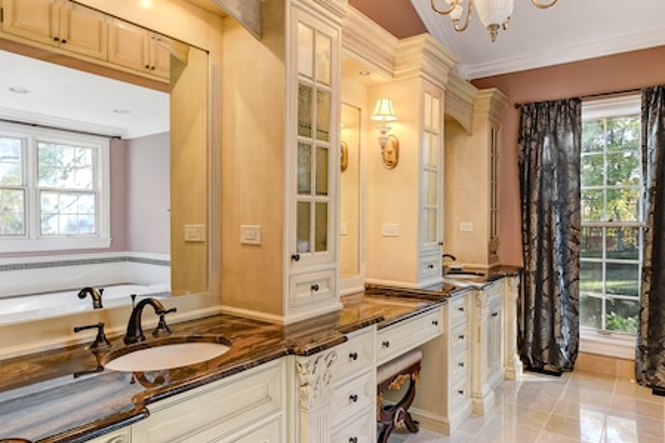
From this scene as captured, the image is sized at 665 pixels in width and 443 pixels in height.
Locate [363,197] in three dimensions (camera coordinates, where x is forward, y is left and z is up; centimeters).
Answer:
(305, -21, 16)

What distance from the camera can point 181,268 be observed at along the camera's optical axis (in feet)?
6.73

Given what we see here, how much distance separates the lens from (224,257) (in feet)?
7.16

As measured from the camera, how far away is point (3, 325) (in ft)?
4.77

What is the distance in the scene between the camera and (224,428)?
1416mm

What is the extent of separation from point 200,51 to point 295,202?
32.8 inches

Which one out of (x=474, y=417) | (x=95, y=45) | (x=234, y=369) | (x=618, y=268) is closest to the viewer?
(x=234, y=369)

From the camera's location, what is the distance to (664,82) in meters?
3.64

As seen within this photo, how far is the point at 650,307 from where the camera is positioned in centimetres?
362

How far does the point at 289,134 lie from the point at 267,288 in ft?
2.31

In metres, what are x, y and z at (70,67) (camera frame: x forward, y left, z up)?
(1.67, 0.98, 0.58)

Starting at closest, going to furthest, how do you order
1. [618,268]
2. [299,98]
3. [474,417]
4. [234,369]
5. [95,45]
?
[234,369]
[95,45]
[299,98]
[474,417]
[618,268]

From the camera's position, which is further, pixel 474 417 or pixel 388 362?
pixel 474 417

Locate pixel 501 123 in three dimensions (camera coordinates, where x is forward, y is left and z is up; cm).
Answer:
(431, -163, 95)

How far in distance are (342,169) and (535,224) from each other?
2.03 metres

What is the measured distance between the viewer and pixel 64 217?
66.1 inches

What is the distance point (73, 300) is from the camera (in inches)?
66.0

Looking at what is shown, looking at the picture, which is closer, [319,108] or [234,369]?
[234,369]

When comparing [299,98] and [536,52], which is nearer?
[299,98]

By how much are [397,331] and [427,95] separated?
5.52ft

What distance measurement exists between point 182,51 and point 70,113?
1.85ft

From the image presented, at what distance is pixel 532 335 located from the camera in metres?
4.06

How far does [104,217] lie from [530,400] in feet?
10.5
